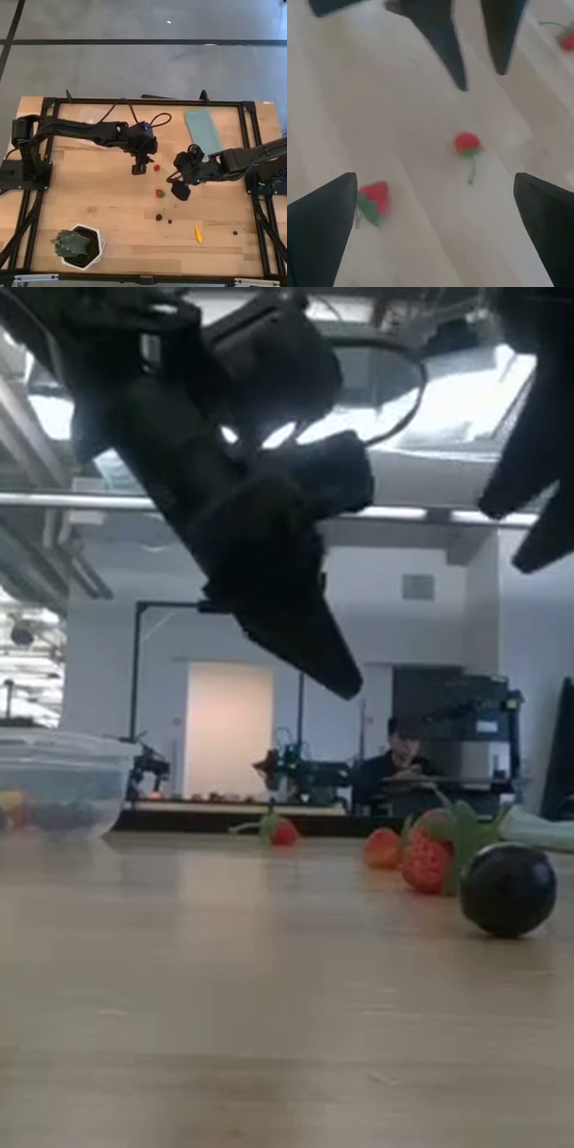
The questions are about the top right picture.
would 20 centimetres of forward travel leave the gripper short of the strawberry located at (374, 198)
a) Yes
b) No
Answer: b)
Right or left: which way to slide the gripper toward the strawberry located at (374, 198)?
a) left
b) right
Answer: a)
